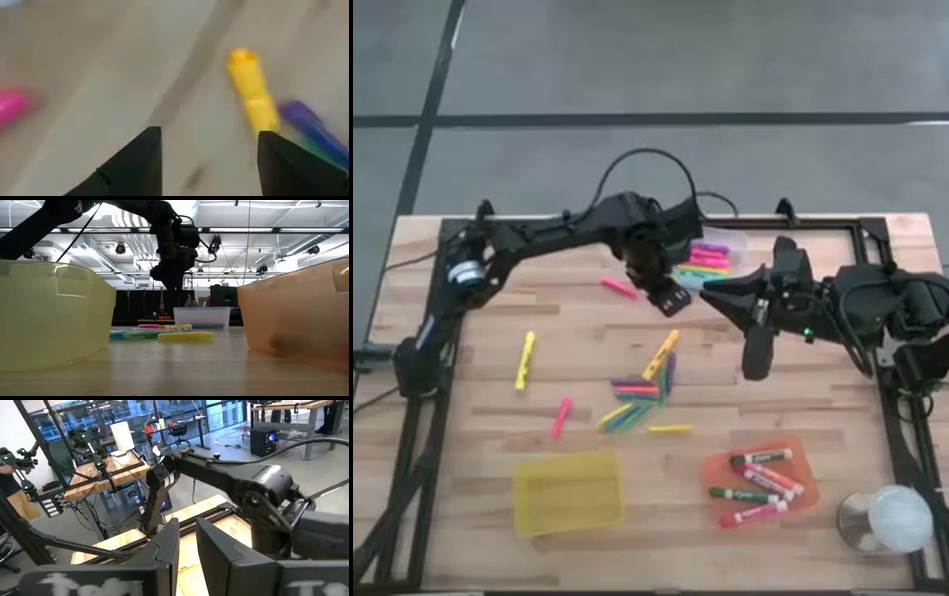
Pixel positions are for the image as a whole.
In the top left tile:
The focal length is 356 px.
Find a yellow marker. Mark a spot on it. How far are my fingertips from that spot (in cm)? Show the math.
Where the fingertips would meet: pixel (214, 146), depth ≈ 11.0 cm
Yellow marker: pixel (251, 91), depth ≈ 20.8 cm
Forward = object depth - fingertip depth = 20.8 - 11.0 = 9.8 cm
Right of the fingertips ≈ 3.0 cm
Down from the fingertips ≈ -1.5 cm
Distance = √(forward² + right² + down²) = √(9.8² + 3.0² + (-1.5)²) = 10.4 cm
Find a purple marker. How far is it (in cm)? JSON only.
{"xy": [323, 137], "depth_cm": 22.7}
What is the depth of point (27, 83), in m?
0.185
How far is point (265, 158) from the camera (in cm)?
9.8
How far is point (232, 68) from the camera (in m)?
0.206
